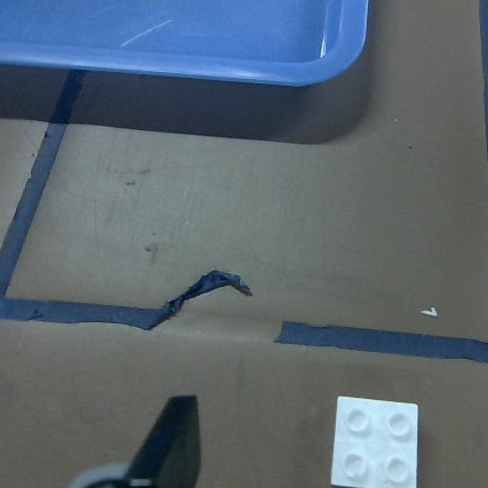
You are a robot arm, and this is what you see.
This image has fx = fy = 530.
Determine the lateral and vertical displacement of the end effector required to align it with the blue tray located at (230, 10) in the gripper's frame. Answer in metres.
Go 0.067 metres left and 0.169 metres up.

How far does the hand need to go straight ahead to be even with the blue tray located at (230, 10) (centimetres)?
Estimated 18.4 centimetres.

